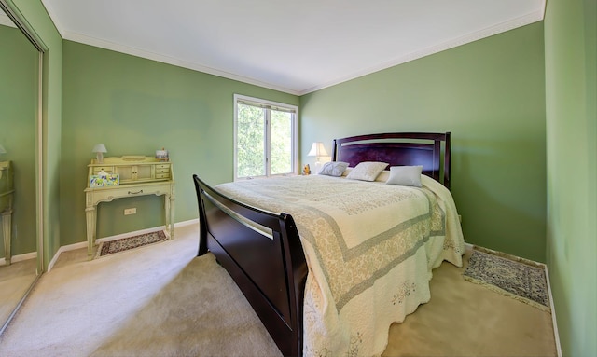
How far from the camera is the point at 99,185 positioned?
260 cm

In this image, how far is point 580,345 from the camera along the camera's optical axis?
2.96ft

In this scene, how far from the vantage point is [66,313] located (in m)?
1.68

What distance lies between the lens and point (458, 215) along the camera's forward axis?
2.71m

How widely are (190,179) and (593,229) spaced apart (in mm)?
4118

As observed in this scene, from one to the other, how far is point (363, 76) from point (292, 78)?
1337 mm

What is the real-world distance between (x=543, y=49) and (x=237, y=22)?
3282 millimetres

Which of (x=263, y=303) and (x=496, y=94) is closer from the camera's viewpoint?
(x=263, y=303)

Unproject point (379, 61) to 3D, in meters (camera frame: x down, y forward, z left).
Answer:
(-1.88, 3.51, -1.30)

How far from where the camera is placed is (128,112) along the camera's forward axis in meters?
3.09

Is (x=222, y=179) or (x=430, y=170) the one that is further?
(x=222, y=179)

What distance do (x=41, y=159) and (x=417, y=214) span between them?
3.69m

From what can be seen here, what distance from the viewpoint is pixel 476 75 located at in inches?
107

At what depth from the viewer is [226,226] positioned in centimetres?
188

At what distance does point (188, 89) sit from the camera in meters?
3.59

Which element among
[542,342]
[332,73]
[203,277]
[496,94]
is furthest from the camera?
[332,73]

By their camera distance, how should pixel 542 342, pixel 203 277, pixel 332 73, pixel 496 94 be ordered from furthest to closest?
1. pixel 332 73
2. pixel 496 94
3. pixel 203 277
4. pixel 542 342

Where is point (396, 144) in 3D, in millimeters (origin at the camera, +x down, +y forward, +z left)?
(-511, 3316, -1496)

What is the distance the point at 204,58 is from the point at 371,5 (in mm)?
2502

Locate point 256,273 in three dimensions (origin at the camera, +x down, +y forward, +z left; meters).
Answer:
(0.66, 1.50, 0.29)

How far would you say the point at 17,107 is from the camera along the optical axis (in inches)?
72.0

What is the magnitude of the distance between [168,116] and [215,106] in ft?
2.62

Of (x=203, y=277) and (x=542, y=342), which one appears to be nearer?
(x=542, y=342)
